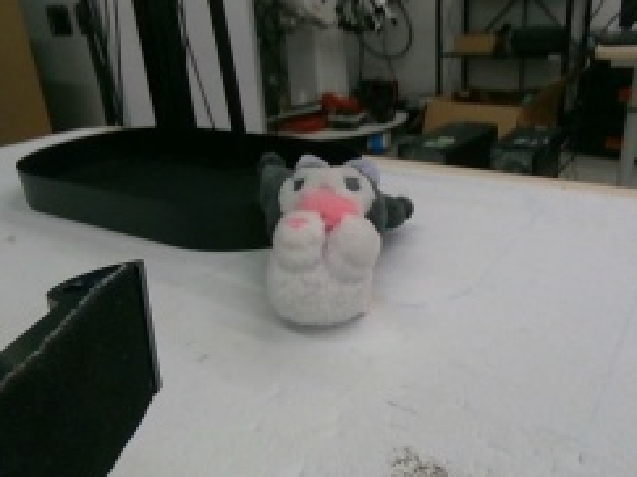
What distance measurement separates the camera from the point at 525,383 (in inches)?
8.07

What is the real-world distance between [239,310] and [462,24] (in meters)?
3.267

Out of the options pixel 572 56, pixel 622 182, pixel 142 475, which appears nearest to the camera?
pixel 142 475

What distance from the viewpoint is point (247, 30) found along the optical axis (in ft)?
6.990

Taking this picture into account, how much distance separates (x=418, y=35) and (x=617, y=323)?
322.2cm

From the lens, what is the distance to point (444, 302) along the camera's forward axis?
0.868ft

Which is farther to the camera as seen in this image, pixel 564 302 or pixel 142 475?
pixel 564 302

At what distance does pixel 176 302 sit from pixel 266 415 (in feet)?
0.343

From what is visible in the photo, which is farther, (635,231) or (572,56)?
(572,56)

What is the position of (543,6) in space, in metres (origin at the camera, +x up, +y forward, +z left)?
(1.196, 2.884, -1.166)

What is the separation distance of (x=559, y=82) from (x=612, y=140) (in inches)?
14.10

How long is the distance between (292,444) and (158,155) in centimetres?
42.3

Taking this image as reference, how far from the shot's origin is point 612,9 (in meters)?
2.695

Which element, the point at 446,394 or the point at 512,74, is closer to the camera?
the point at 446,394

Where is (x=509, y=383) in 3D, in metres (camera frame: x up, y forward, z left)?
(-0.054, 0.206, -0.072)

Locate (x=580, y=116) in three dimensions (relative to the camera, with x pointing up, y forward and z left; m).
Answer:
(0.566, 2.570, -1.220)

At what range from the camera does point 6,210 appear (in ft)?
1.496

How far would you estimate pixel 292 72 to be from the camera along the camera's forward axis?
2.802m

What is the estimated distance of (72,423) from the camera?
6.9 centimetres

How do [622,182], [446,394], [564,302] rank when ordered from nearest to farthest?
[446,394] < [564,302] < [622,182]

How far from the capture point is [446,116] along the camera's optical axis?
2641 millimetres

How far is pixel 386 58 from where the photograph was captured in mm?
3331

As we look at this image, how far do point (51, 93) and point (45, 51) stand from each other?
0.402ft
